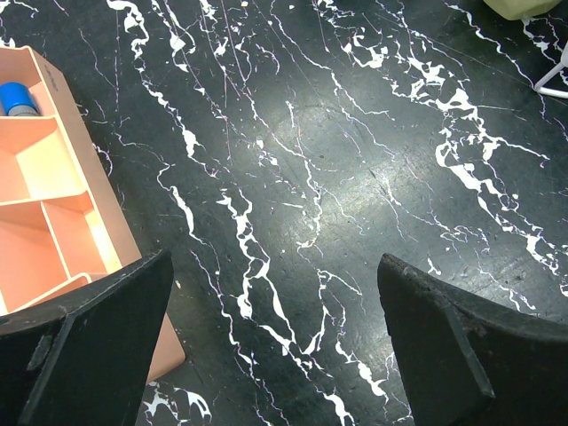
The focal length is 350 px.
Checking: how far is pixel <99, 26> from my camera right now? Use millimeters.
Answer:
roughly 370 millimeters
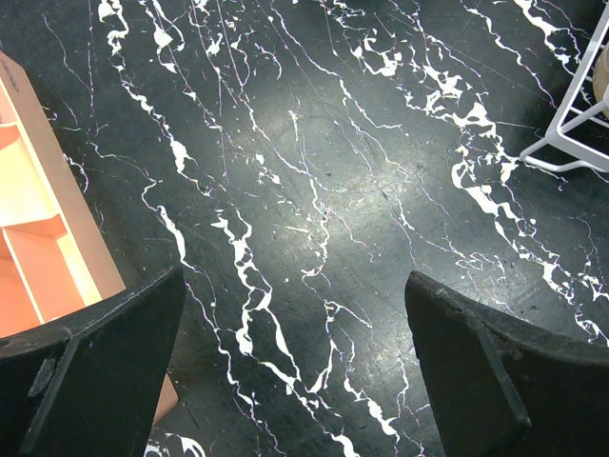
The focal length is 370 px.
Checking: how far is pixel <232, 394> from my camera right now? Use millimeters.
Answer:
roughly 284 millimeters
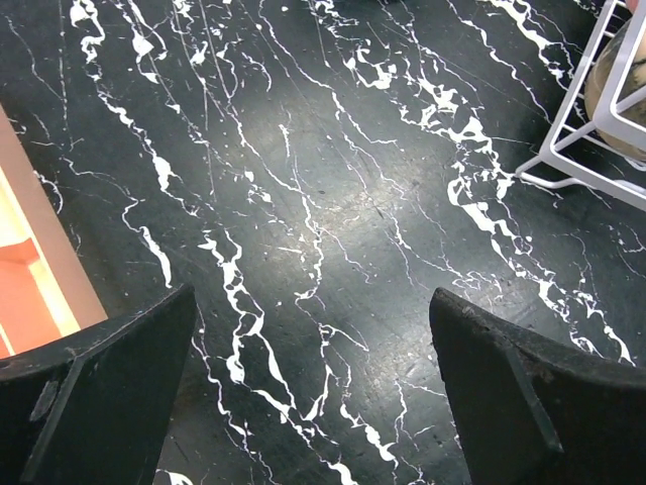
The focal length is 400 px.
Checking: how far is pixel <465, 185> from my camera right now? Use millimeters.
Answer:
roughly 310 millimeters
